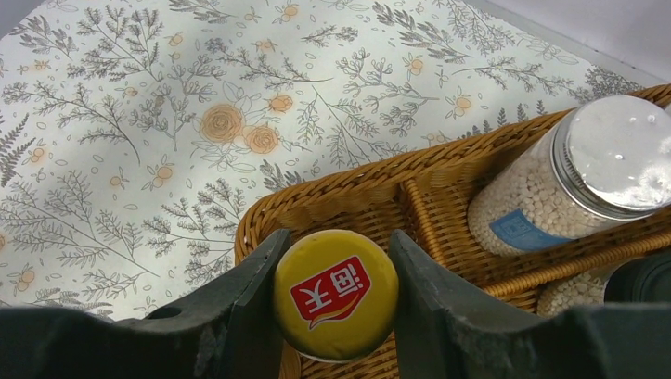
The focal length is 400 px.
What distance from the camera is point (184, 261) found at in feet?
1.055

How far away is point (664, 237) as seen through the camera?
25.8 centimetres

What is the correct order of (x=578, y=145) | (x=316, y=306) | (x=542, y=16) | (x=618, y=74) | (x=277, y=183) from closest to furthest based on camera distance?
1. (x=316, y=306)
2. (x=578, y=145)
3. (x=277, y=183)
4. (x=618, y=74)
5. (x=542, y=16)

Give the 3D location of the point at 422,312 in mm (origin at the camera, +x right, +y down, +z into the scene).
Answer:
(17, 24, 79)

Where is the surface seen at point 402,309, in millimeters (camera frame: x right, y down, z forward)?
(17, 31, 103)

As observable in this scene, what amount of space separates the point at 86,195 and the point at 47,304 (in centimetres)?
9.1

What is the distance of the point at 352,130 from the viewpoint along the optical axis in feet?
1.175

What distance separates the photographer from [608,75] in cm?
37.5

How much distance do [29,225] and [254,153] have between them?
195 mm

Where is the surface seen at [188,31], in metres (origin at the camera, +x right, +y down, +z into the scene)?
(-0.145, -0.157, 0.397)

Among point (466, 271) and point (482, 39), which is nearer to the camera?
point (466, 271)

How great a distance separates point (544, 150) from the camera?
19.4 centimetres

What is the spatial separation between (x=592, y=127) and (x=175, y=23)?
0.380 metres

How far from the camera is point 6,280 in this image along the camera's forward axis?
319 mm

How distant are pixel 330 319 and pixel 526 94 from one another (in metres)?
0.347

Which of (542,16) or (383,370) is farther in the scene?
(542,16)

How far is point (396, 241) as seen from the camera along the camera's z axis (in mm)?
126

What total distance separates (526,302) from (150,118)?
0.353m

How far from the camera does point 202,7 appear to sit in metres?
0.407

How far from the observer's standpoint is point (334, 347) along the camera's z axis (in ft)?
0.315

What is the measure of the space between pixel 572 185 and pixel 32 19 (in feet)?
1.639

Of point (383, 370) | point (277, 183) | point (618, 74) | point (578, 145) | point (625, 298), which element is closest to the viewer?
point (578, 145)

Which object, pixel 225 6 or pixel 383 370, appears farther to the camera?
pixel 225 6
